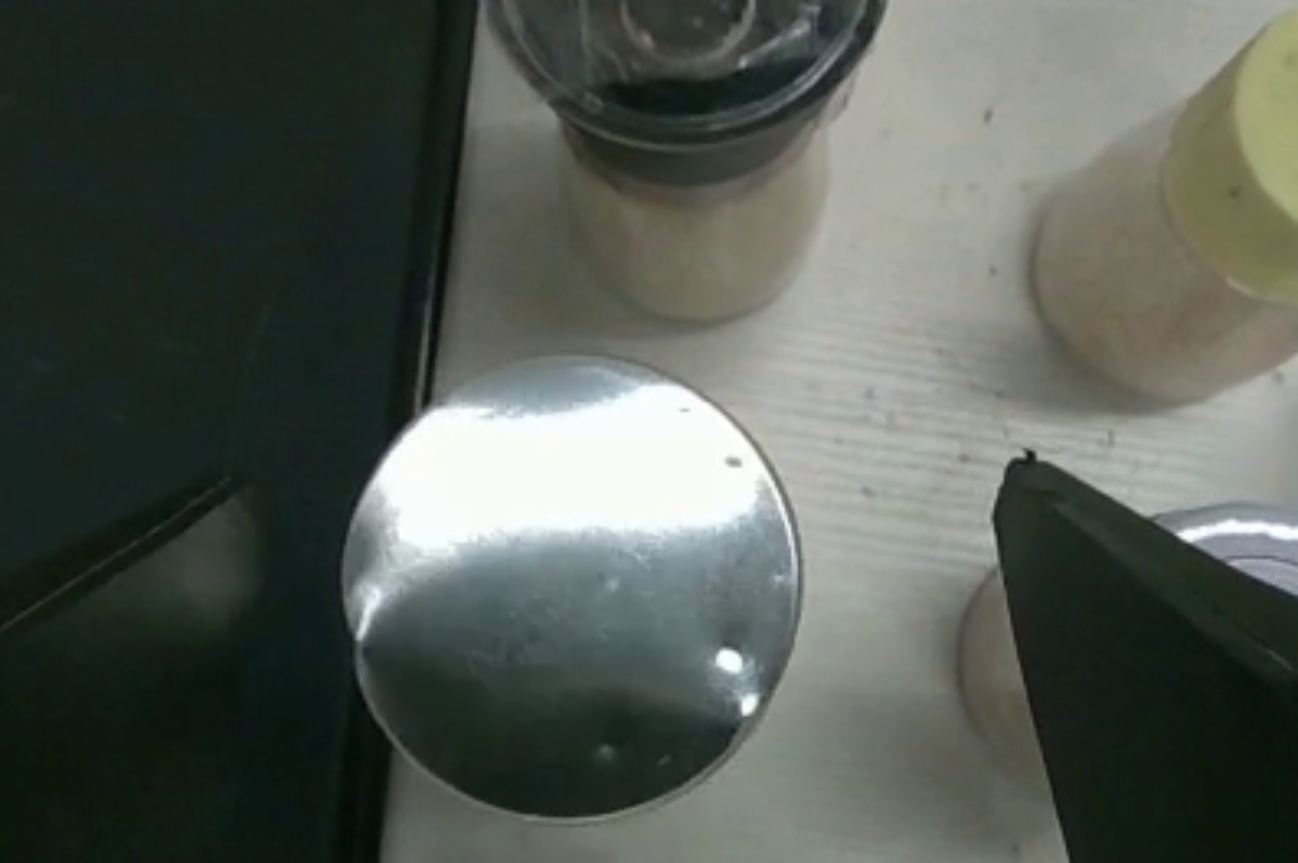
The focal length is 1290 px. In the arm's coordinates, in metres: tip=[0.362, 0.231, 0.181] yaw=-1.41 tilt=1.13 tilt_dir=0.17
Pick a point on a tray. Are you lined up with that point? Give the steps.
Tray: pixel (14, 129)
Spot straight below the gripper: (633, 513)
Offset right in the image ≈ -0.170 m
Offset up in the image ≈ 0.120 m
Image right, in the arm's axes = (cos(yaw), sin(yaw)) = (cos(-1.41), sin(-1.41)) = (0.160, -0.987)
Image up, in the arm's axes = (-sin(yaw), cos(yaw)) = (0.987, 0.160)
Move = offset right · image right + offset up · image up = -0.170 · (0.160, -0.987) + 0.120 · (0.987, 0.160) = (0.091, 0.187) m
New position = tip + move = (0.362, 0.231) + (0.091, 0.187) = (0.453, 0.418) m
Length of the move = √(0.091² + 0.187²) = 0.208 m
Lined up (within 0.02 m)? 0.208 ≥ 0.02, so no
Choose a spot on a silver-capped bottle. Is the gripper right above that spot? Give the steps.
Silver-capped bottle: pixel (573, 580)
Spot straight below the gripper: (633, 513)
Offset right in the image ≈ -0.007 m
Offset up in the image ≈ -0.008 m
Image right, in the arm's axes = (cos(yaw), sin(yaw)) = (cos(-1.41), sin(-1.41)) = (0.160, -0.987)
Image up, in the arm's axes = (-sin(yaw), cos(yaw)) = (0.987, 0.160)
Move = offset right · image right + offset up · image up = -0.007 · (0.160, -0.987) + (-0.008) · (0.987, 0.160) = (-0.009, 0.006) m
New position = tip + move = (0.362, 0.231) + (-0.009, 0.006) = (0.353, 0.237) m
Length of the move = √((-0.009)² + 0.006²) = 0.011 m
Lined up (within 0.02 m)? 0.011 < 0.02, so yes
